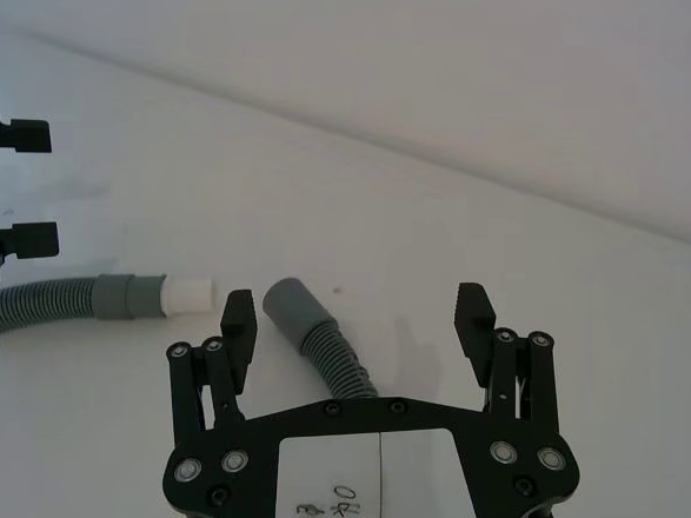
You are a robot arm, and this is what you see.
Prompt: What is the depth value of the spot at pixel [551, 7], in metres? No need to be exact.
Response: It's 0.26 m away.

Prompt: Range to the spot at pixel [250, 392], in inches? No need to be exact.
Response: I'd estimate 9 in.

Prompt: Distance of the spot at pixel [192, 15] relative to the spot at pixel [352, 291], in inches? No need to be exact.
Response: 11 in or so.

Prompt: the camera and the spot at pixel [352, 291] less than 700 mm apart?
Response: Yes.

